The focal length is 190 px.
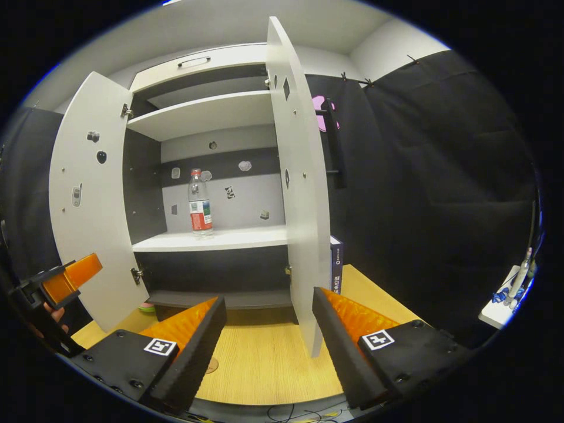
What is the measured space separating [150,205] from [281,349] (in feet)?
2.46

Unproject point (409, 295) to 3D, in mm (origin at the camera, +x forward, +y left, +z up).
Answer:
(868, -827, -579)

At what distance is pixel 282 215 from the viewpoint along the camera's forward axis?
2.654ft

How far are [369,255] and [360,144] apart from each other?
30.72 inches

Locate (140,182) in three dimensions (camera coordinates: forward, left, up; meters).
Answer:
(0.527, 0.506, 0.125)

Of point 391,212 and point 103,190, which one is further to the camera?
point 391,212

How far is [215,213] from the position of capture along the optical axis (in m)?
0.77

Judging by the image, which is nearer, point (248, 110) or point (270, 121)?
point (248, 110)

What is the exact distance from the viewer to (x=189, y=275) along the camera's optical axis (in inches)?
28.86

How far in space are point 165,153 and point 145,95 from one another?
330 millimetres

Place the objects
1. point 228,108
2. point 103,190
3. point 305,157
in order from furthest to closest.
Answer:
1. point 228,108
2. point 103,190
3. point 305,157

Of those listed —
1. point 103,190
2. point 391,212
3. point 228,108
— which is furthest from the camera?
point 391,212

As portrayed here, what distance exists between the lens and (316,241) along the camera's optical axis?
22.6cm

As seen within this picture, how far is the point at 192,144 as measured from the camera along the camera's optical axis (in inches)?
27.85

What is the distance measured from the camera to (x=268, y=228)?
2.327ft

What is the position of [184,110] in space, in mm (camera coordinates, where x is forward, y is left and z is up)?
(441, 289, 358)

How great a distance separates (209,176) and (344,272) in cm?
91.5

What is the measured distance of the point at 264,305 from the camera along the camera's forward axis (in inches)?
21.22

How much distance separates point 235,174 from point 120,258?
22.50 inches

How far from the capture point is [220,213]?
0.77 m

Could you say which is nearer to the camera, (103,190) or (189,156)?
(103,190)

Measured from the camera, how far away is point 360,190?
104.0 centimetres

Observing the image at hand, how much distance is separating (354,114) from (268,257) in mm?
1094
